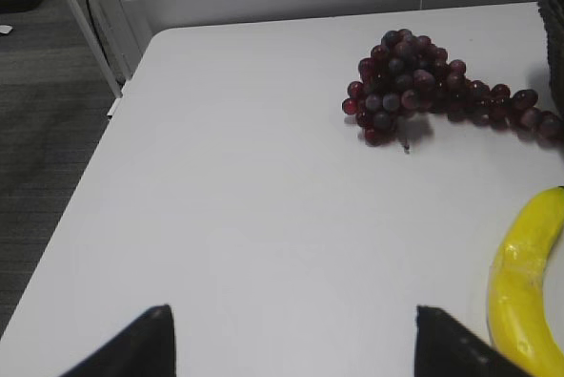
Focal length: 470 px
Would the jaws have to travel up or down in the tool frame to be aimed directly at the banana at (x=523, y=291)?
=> Down
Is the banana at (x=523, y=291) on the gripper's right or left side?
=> Right
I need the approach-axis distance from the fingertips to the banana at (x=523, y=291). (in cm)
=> 17.6 cm
